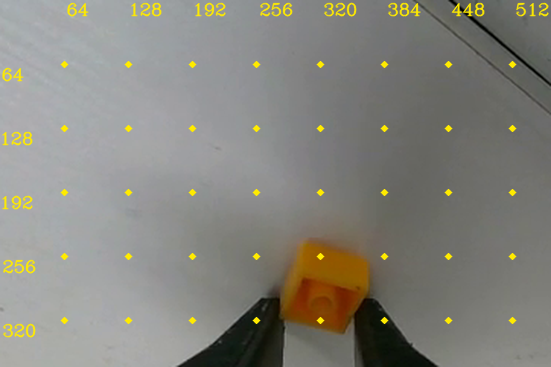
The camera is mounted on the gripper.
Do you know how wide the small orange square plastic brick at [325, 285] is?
That'd be about 1.8 cm.
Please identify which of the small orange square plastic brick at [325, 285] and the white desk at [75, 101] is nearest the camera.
The nearer one is the white desk.
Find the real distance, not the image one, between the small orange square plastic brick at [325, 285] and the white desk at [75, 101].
They're about 6.3 cm apart.
